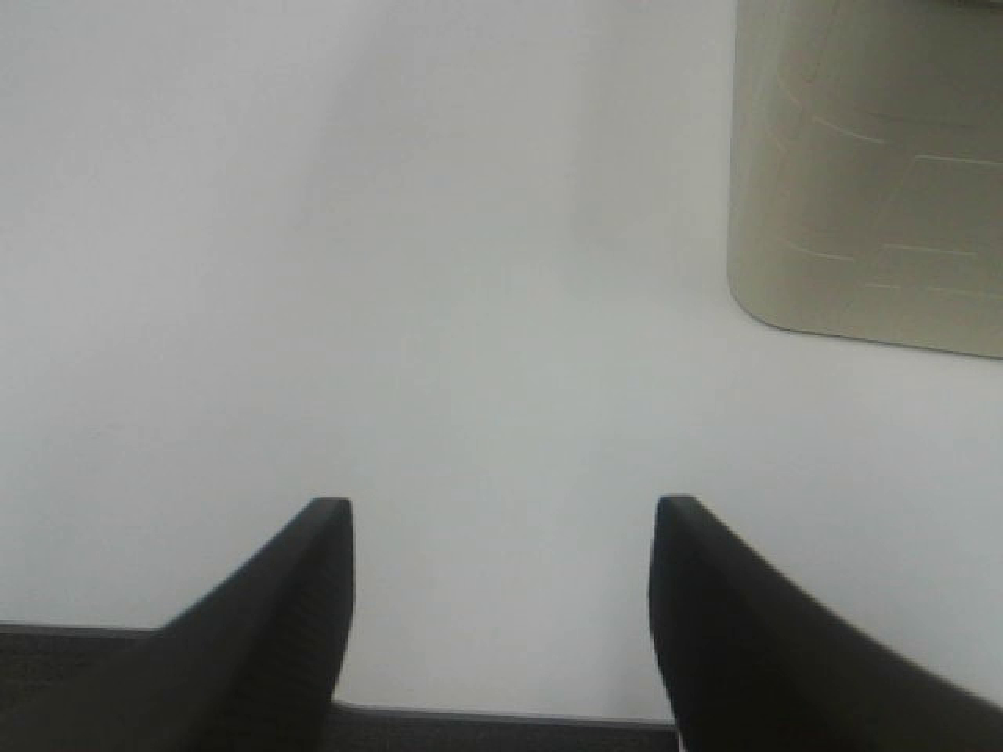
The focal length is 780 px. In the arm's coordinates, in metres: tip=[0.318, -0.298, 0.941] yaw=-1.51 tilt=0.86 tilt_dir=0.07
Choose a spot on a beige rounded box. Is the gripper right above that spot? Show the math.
Beige rounded box: at (870, 174)
Spot straight below the gripper: (491, 684)
Offset right in the image ~ 0.132 m
Offset up in the image ~ 0.157 m
Image right, in the arm's axes = (cos(yaw), sin(yaw)) = (cos(-1.51), sin(-1.51)) = (0.061, -0.998)
Image up, in the arm's axes = (-sin(yaw), cos(yaw)) = (0.998, 0.061)
Move = offset right * image right + offset up * image up = 0.132 * (0.061, -0.998) + 0.157 * (0.998, 0.061) = (0.165, -0.122) m
Target = tip + move = (0.318, -0.298) + (0.165, -0.122) = (0.483, -0.420) m
Distance to move = sqrt(0.165**2 + (-0.122)**2) = 0.205 m
Lined up (within 0.02 m)? 0.205 >= 0.02, so no
